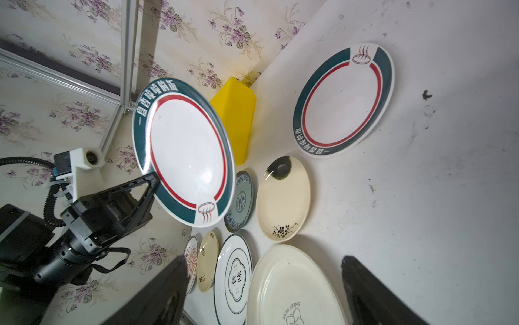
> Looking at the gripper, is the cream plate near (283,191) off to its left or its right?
right
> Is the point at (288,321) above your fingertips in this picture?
no
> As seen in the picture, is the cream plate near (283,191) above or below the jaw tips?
above
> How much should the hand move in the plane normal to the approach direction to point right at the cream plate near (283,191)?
right: 4.6 cm, then down: 12.8 cm
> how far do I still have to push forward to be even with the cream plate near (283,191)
about 23.9 cm
